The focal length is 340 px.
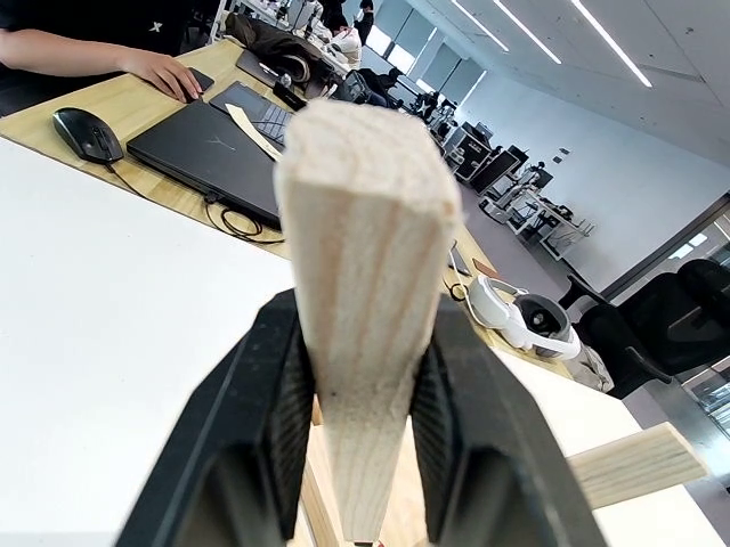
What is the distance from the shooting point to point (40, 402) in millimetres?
252

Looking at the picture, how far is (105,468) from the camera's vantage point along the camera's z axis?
246 mm

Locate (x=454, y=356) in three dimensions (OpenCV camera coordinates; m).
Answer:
(0.017, 0.013, 0.062)

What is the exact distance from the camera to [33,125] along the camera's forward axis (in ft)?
1.527

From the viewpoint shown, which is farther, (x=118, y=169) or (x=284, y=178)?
(x=118, y=169)

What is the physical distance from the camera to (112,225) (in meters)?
0.409

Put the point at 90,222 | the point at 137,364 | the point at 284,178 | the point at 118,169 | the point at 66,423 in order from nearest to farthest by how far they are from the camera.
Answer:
the point at 284,178 → the point at 66,423 → the point at 137,364 → the point at 90,222 → the point at 118,169

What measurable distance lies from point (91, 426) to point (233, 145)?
60.5cm

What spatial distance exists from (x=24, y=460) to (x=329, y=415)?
0.892 ft

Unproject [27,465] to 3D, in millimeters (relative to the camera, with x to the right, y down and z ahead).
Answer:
(-219, 120, 223)

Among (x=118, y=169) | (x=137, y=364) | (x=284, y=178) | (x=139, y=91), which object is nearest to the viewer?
(x=284, y=178)

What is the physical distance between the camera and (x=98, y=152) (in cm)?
47.4

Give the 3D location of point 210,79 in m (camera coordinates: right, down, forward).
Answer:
(-0.437, -0.584, 0.999)

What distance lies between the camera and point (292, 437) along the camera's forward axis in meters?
0.062

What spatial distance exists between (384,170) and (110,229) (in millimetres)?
457

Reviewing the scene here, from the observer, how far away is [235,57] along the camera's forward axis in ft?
4.539

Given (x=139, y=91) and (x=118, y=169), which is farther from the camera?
(x=139, y=91)

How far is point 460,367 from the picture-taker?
61 mm

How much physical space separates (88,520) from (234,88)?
113.4 centimetres

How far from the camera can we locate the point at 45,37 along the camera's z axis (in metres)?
0.695

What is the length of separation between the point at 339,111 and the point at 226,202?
573 millimetres

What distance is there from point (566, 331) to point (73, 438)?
0.916m
